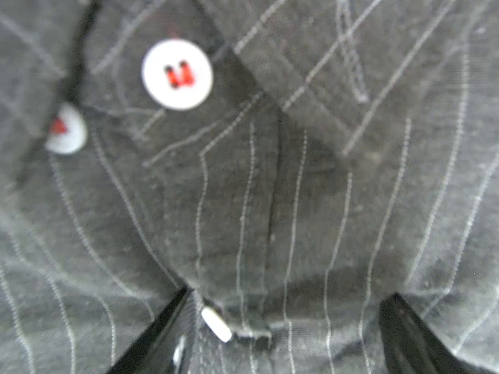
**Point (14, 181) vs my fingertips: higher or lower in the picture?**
Higher

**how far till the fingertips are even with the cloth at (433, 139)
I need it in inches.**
0.4 in

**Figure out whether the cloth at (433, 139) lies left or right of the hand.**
Right

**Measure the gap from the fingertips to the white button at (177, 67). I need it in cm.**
7.9 cm

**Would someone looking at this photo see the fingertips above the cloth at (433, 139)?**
No

